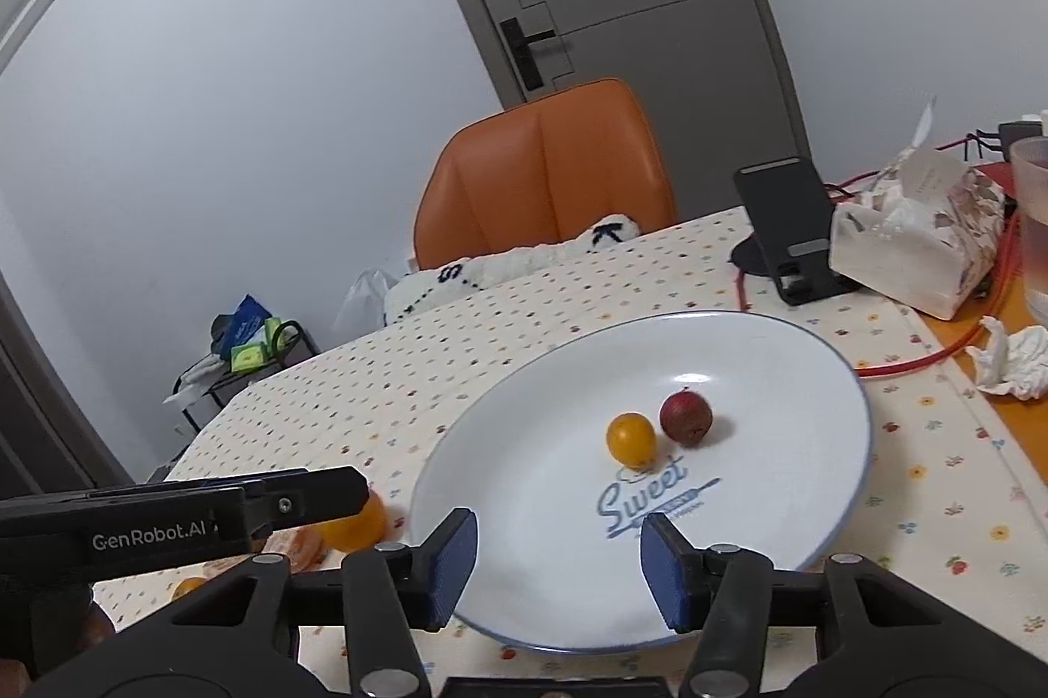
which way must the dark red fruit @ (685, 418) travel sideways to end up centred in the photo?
Left.
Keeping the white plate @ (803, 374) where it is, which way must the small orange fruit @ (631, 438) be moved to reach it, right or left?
Right.
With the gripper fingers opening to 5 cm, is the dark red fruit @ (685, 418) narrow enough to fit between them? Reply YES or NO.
YES.
